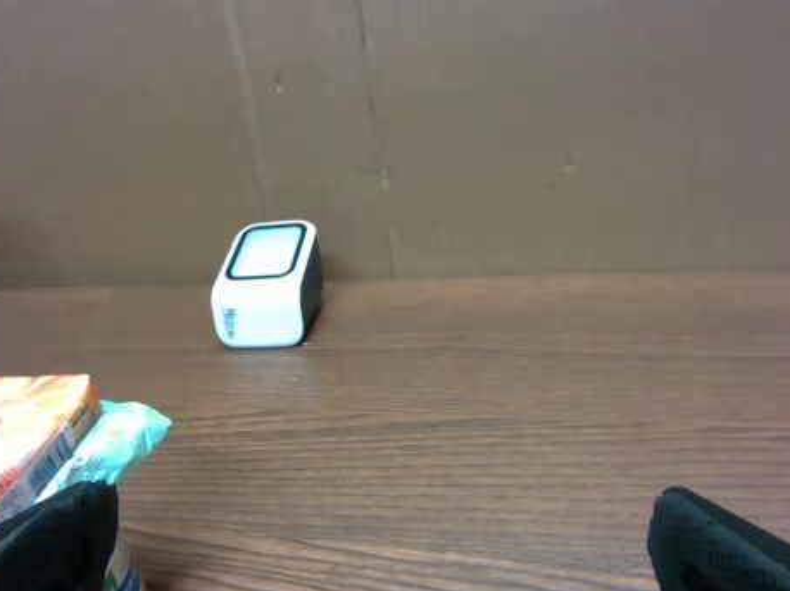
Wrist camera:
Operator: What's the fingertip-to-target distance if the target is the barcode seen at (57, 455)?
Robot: ~19.7cm
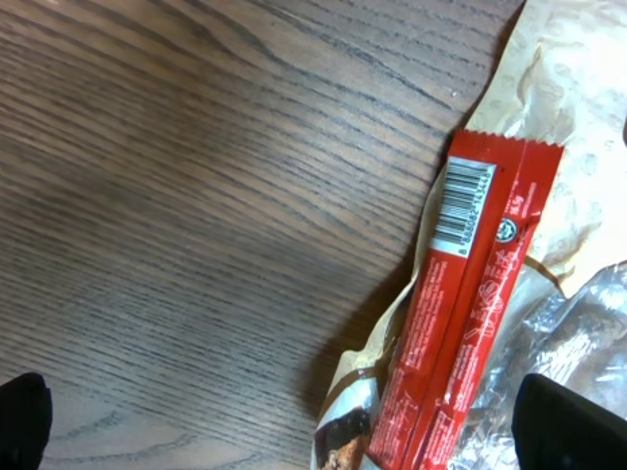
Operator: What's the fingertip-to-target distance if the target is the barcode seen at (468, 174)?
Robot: ~10.2cm
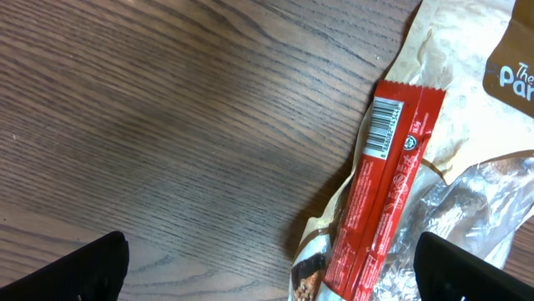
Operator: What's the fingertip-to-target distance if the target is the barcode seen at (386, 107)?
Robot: ~10.3cm
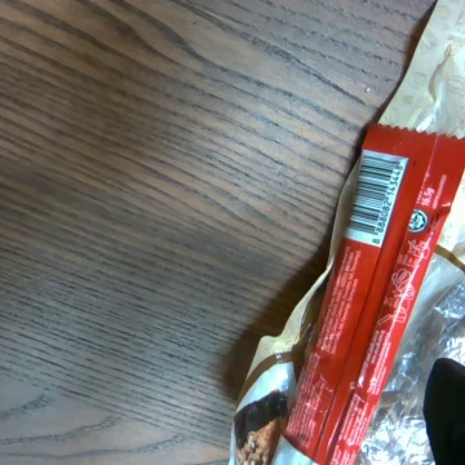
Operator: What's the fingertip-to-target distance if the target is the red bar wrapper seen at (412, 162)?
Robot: ~10.7cm
